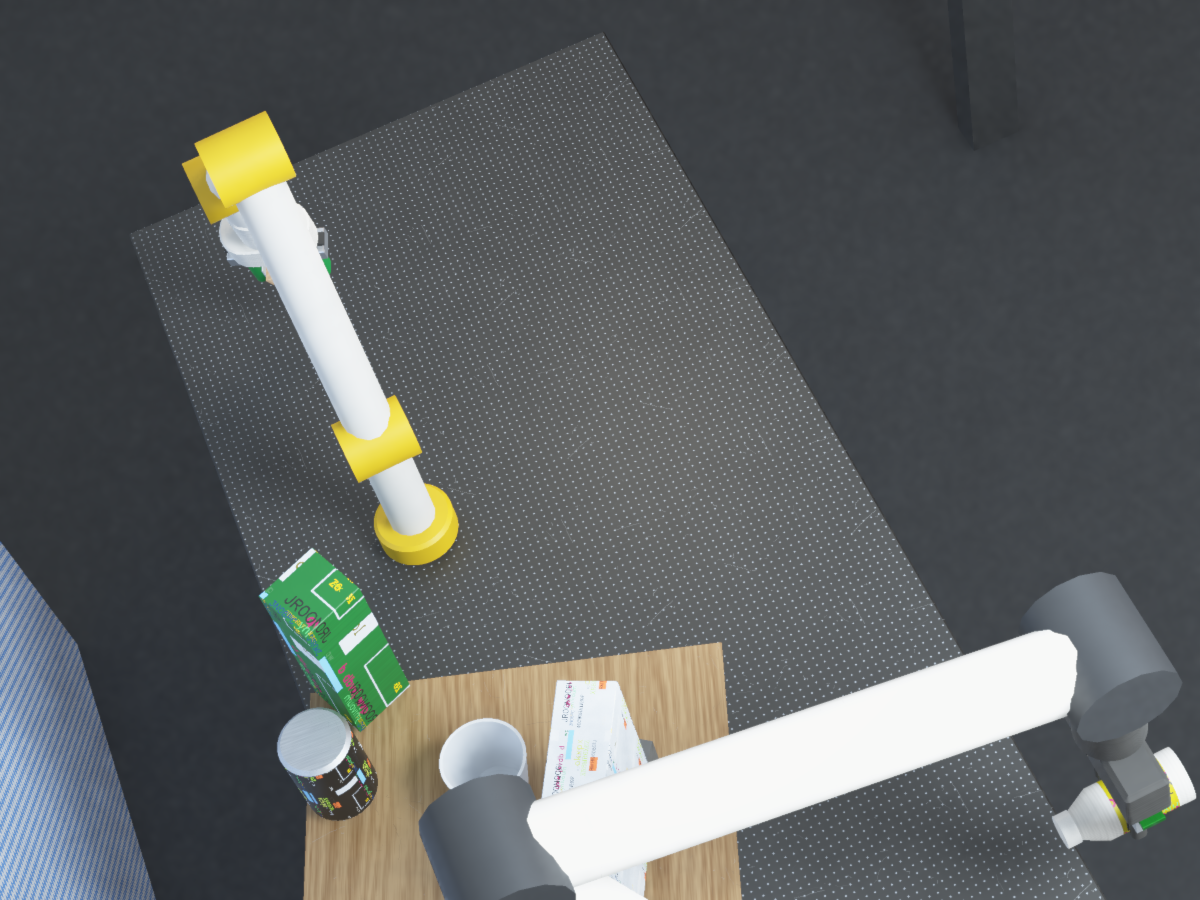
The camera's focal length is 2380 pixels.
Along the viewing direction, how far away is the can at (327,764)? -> 2.28 m
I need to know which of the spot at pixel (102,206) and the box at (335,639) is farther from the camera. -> the spot at pixel (102,206)
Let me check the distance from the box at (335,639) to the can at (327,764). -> 0.12 m
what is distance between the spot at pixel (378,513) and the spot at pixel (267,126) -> 0.53 m
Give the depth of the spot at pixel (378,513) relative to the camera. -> 2.53 m
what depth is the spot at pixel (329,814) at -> 2.36 m
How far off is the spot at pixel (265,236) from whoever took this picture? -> 2.20 m
